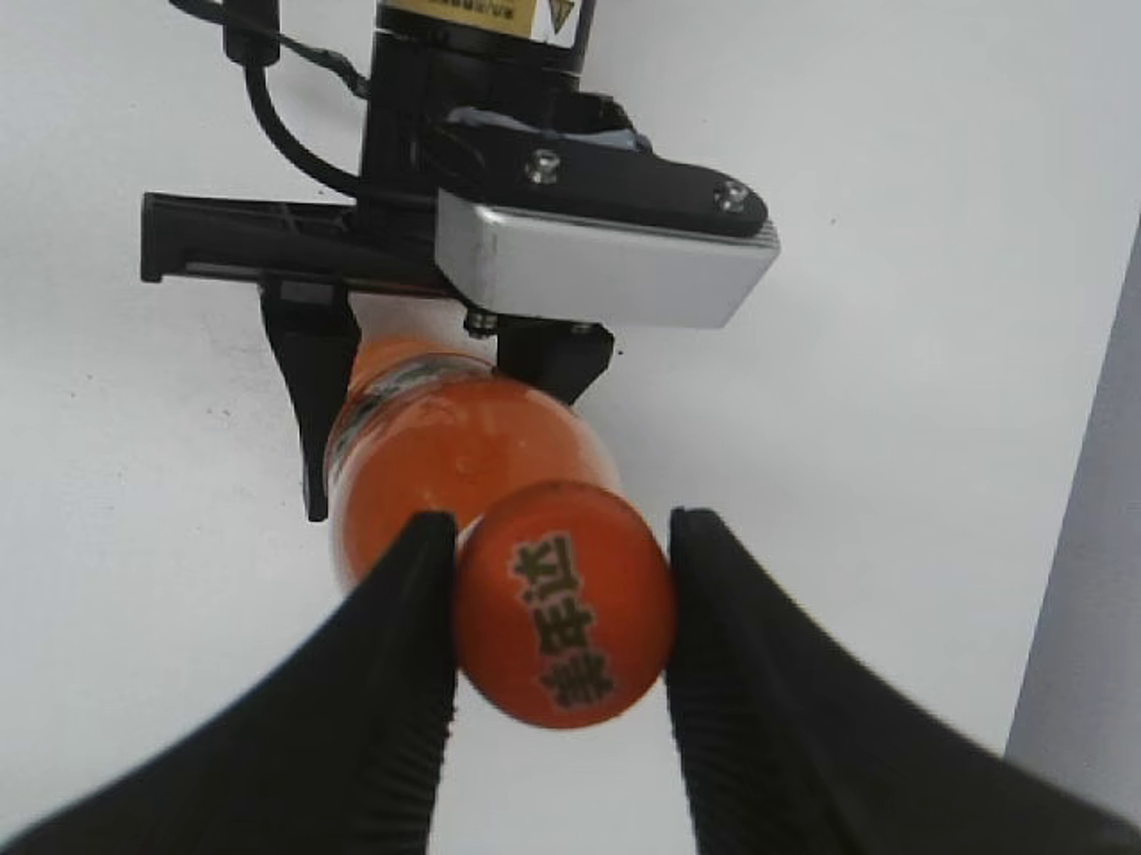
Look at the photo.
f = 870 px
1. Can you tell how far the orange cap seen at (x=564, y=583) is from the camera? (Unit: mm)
104 millimeters
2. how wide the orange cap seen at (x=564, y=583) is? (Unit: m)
0.027 meters
